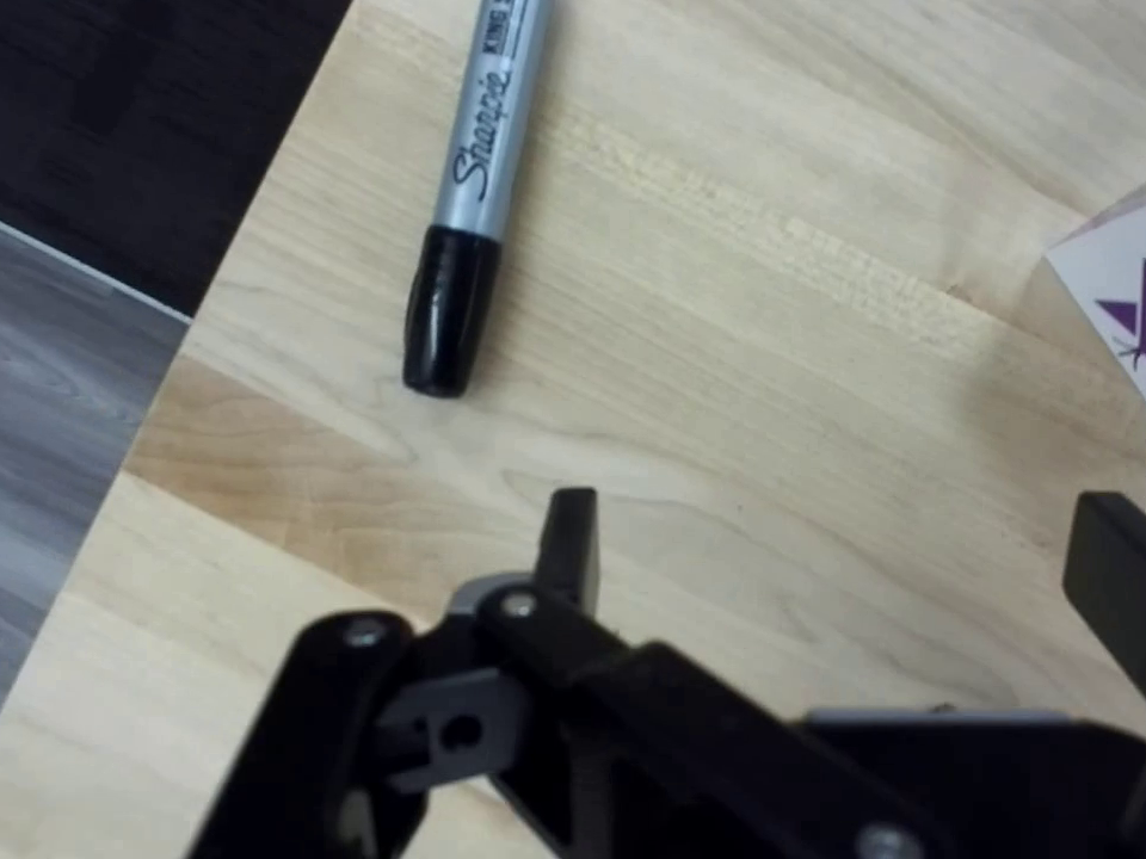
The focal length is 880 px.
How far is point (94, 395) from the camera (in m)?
1.10
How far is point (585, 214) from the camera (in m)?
0.28
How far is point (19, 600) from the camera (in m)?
1.11
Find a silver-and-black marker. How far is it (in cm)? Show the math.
Pixel: (462, 242)
Edges: (442, 185), (510, 202)
Apparent size = √((510 - 442)² + (202 - 185)²) = 70 px
Actual size ≈ 2.0 cm
Depth = focal length · actual size / apparent size = 880 · 2.0 / 70 = 25.1 cm
